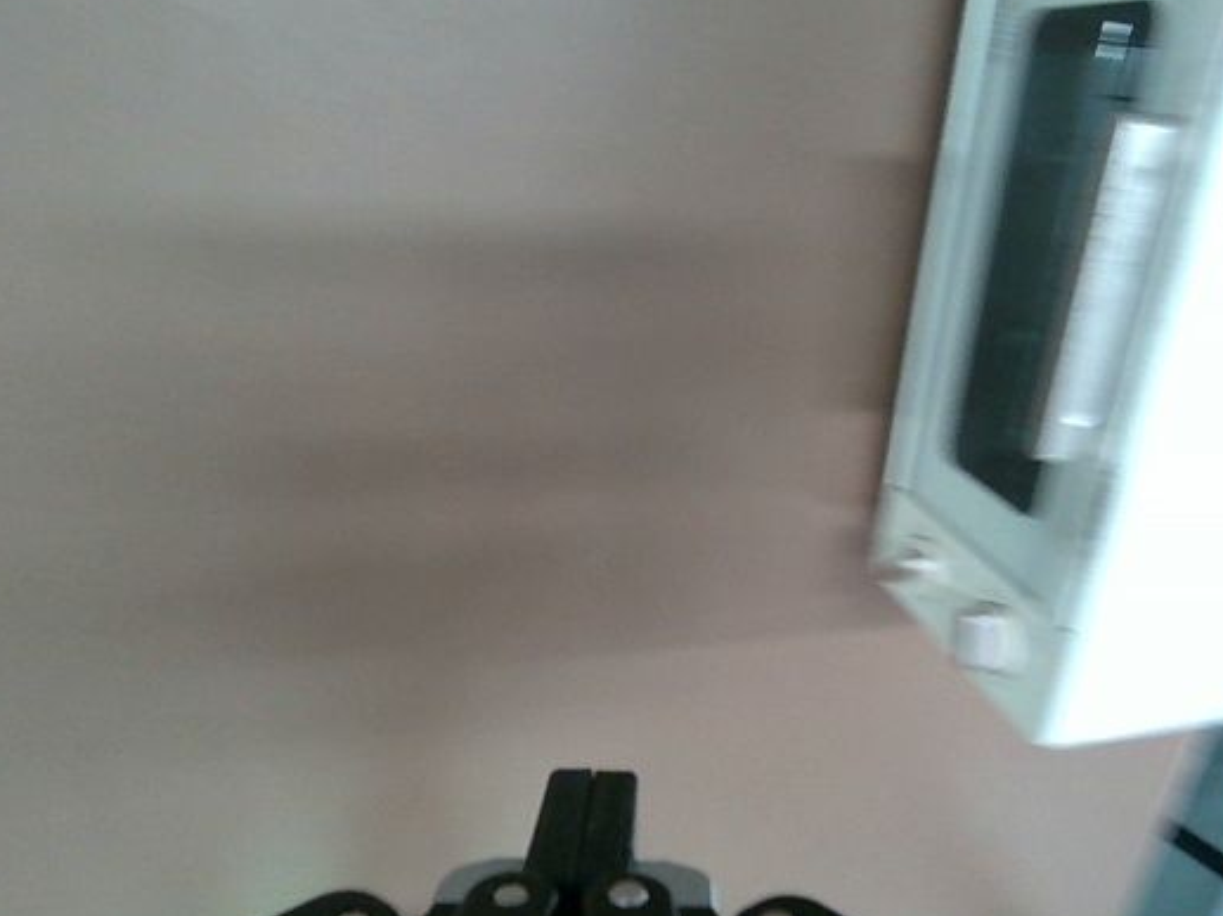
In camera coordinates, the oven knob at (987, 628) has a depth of 45.6 cm.
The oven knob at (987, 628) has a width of 3.8 cm.
